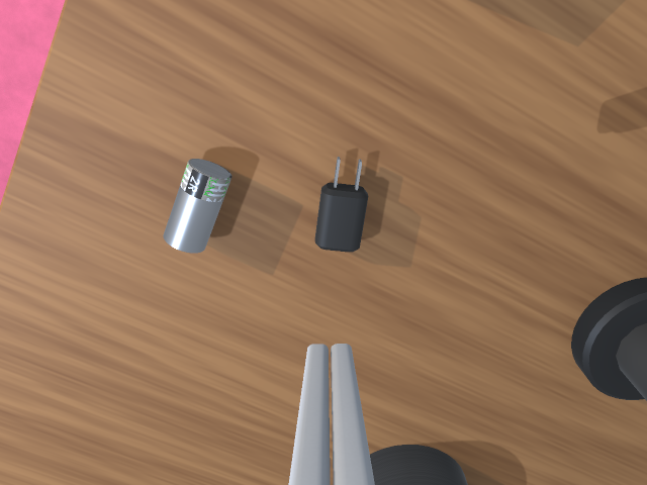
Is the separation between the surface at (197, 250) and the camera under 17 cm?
no
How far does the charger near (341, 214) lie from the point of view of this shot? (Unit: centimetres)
30.8 cm
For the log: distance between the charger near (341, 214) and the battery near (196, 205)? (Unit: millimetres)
83 mm
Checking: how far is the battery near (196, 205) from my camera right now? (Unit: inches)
11.7 in
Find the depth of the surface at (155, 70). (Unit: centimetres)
29.1 cm
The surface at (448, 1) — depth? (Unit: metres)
0.281 m
